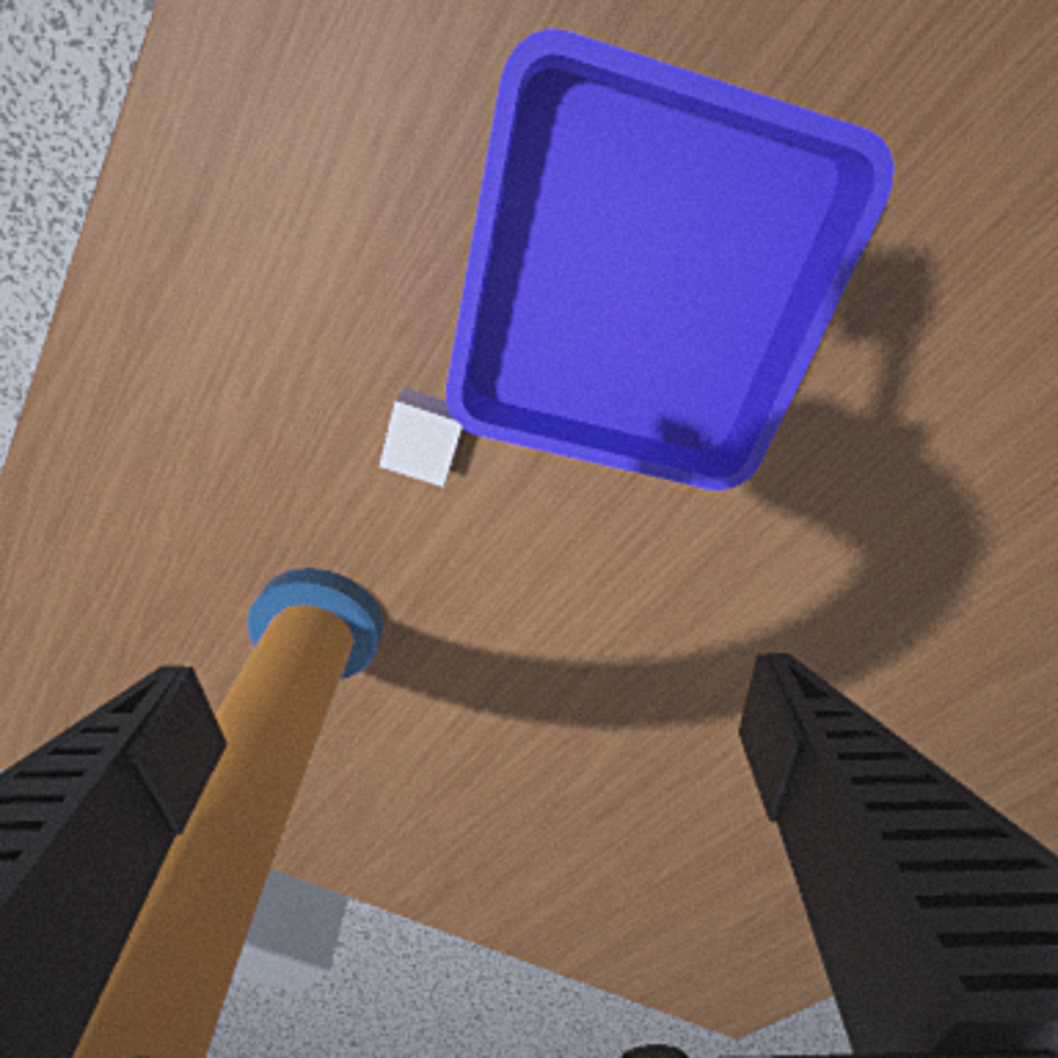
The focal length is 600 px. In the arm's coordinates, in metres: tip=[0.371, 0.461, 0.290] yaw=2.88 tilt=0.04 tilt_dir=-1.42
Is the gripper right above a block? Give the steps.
Block: pixel (420, 436)
Where the gripper would land: (524, 325)
Error right in the picture ≈ -0.060 m
Error up in the picture ≈ -0.055 m
Picture right, in the arm's axes = (cos(yaw), sin(yaw)) = (cos(2.88), sin(2.88)) = (-0.966, 0.259)
Picture up, in the arm's axes = (-sin(yaw), cos(yaw)) = (-0.259, -0.966)
Move = error right × picture right + error up × picture up = -0.060 × (-0.966, 0.259) + (-0.055) × (-0.259, -0.966) = (0.072, 0.038) m
New position = tip + move = (0.371, 0.461) + (0.072, 0.038) = (0.443, 0.499) m
Length of the move = √(0.072² + 0.038²) = 0.081 m
Lined up (within 0.02 m)? 0.081 ≥ 0.02, so no
